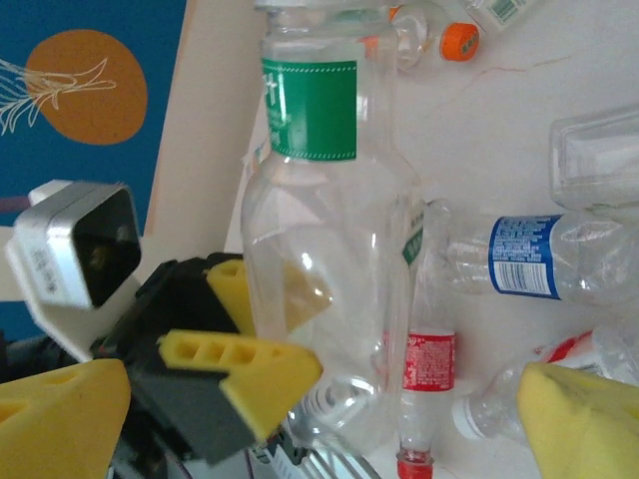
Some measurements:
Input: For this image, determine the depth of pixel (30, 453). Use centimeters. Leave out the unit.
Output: 6.5
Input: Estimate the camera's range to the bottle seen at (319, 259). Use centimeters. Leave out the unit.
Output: 13.0
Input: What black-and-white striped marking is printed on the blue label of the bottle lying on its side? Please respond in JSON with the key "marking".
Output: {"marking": "barcode"}
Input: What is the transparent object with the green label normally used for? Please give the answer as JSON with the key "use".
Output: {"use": "holding liquids"}
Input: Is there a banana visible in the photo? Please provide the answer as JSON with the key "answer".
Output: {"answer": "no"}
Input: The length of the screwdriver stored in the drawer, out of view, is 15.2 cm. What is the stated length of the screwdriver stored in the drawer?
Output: It is 15.2 cm.
